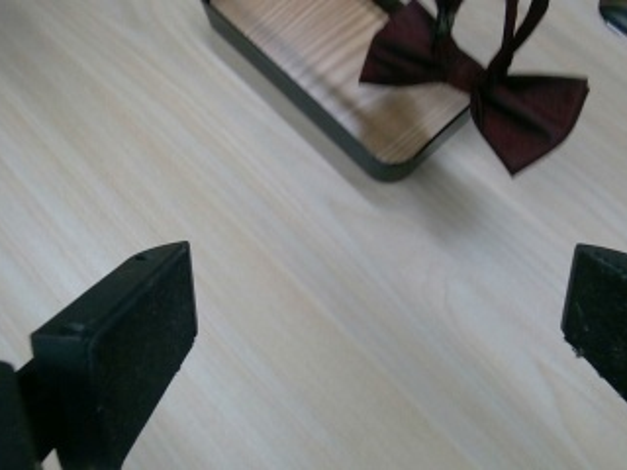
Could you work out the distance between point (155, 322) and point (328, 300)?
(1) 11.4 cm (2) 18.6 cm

2

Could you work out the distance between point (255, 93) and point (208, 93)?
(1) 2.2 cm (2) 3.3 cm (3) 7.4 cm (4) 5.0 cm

2

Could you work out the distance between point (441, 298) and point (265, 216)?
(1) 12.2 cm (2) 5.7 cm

1

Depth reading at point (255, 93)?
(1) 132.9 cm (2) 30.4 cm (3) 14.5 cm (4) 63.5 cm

2

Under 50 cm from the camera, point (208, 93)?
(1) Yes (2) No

1

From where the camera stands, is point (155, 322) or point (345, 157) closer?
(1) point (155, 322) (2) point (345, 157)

1

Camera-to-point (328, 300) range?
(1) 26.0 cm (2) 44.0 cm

1

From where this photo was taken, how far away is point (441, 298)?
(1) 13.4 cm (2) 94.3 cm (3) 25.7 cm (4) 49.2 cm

3

